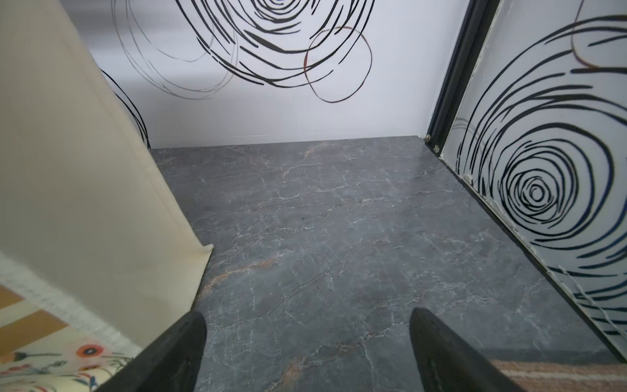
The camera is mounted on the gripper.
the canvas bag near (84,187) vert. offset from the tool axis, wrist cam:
Up: 1.3 in
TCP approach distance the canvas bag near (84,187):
2.2 in
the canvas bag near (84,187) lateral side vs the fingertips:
Left
